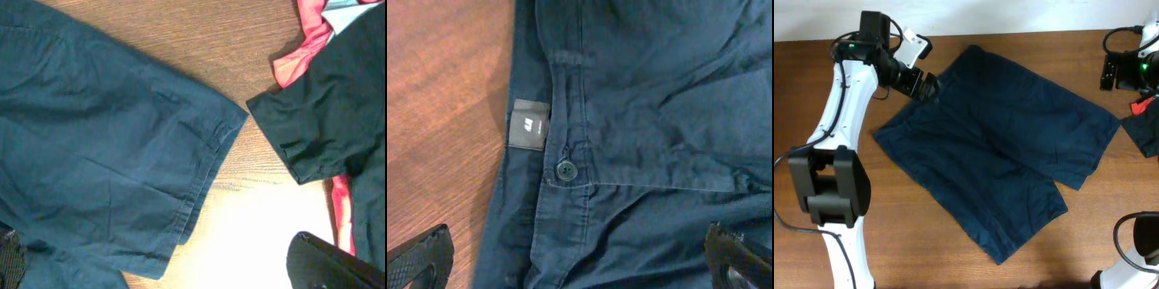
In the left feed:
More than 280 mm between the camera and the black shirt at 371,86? yes
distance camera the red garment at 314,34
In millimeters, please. 364 mm
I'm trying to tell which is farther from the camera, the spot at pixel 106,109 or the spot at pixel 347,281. the spot at pixel 106,109
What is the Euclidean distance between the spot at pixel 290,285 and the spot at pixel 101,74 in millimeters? 367 mm
